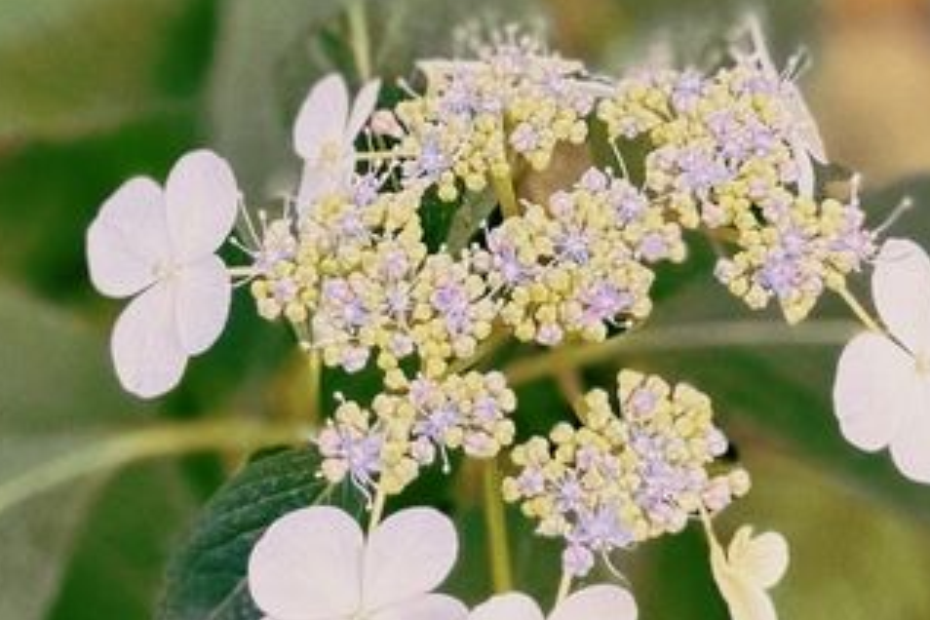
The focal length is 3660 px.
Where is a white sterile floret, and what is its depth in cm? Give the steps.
Pixel: (165, 270)
Edges: (144, 393), (197, 147)
Size in the image = √((197 - 144)² + (393 - 147)²) = 252 px
Physical size ≈ 2.5 cm
Depth = focal length · physical size / size in the image = 3660 · 2.5 / 252 = 36.3 cm
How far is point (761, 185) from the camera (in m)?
0.354
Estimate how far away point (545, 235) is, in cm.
35.0
